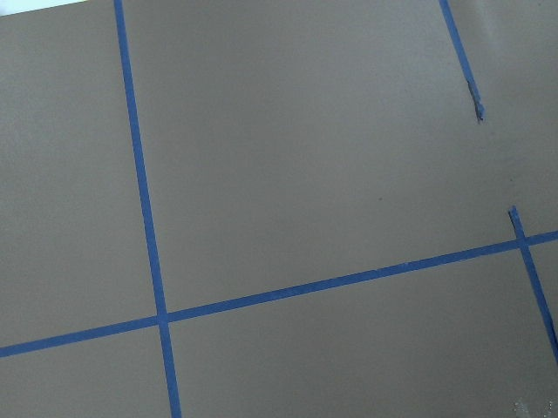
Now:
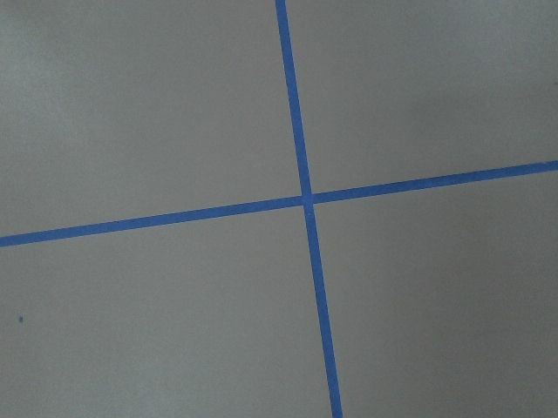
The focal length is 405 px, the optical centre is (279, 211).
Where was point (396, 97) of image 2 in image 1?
[240, 220]
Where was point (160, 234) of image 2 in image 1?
[20, 363]
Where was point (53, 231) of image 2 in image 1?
out of view
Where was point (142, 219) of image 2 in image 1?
[3, 348]
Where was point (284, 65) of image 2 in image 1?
[140, 197]
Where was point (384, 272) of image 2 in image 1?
[237, 385]
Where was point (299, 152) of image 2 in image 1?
[154, 275]
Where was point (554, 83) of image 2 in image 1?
[377, 199]
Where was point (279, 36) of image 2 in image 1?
[136, 172]
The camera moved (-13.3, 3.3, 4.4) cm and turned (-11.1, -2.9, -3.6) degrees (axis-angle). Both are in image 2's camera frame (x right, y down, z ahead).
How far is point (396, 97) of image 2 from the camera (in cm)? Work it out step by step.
Same point in image 1: (240, 220)
Lens distortion: small
Corrected for the turn = (240, 220) rotated by (11.1, 2.9, 3.6) degrees = (262, 139)
Disparity in x = 262 - 396 = -134 px
Pixels from centre = 262 - 279 = -17 px
Depth = (focal length · move right - pixels from centre · move ahead) / disparity = (405 · (-13.3) - (-17) · 4.4) / (-134) = (-5386.5 - (-74.8)) / (-134) = -5311.7 / (-134) = 39.6 cm
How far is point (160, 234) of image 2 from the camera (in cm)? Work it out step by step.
Same point in image 1: (20, 363)
Lens distortion: small
Corrected for the turn = (20, 363) rotated by (11.1, 2.9, 3.6) degrees = (53, 261)
Disparity in x = 53 - 160 = -107 px
Pixels from centre = 53 - 279 = -226 px
Depth = (focal length · move right - pixels from centre · move ahead) / disparity = (405 · (-13.3) - (-226) · 4.4) / (-107) = (-5386.5 - (-994.4)) / (-107) = -4392.1 / (-107) = 41.0 cm
